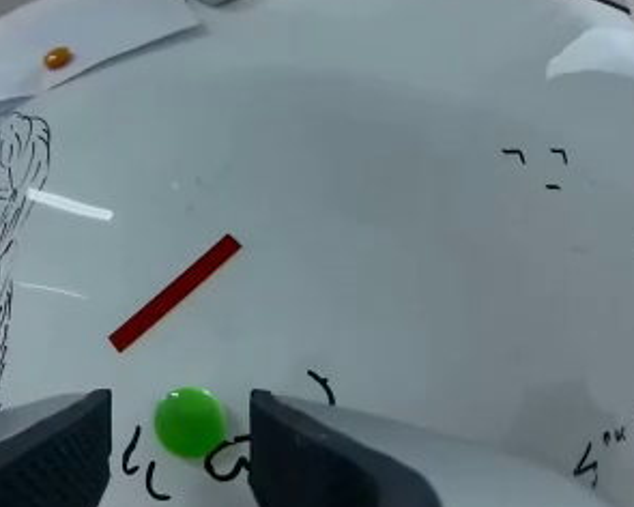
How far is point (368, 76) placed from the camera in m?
0.23

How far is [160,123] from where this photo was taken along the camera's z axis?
0.611 ft

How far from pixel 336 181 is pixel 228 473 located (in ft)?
0.50

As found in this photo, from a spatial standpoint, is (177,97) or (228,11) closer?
(177,97)

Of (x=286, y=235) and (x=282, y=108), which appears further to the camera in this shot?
(x=282, y=108)

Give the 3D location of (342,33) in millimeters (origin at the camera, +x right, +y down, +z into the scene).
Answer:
(33, -179, 248)

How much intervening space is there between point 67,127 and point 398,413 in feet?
0.88

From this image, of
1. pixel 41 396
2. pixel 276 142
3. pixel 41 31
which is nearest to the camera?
pixel 41 396

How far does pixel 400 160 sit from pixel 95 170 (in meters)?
0.19

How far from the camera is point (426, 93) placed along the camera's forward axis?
8.88 inches

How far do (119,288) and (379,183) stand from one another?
150 mm

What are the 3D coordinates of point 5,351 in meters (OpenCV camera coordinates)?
(-0.155, 0.057, 0.113)

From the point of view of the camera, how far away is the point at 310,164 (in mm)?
186

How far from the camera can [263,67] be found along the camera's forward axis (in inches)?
8.60

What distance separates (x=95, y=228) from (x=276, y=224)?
0.332 ft

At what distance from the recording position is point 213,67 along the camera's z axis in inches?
8.45

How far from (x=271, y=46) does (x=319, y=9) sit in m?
0.08

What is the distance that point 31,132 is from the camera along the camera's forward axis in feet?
0.56

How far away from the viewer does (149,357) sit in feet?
0.43

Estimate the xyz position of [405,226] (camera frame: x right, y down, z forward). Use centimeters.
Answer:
(4.6, -1.3, 17.7)

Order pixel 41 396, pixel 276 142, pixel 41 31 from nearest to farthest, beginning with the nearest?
pixel 41 396 → pixel 276 142 → pixel 41 31

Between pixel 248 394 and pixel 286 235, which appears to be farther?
pixel 286 235

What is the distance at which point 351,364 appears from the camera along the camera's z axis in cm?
14.6
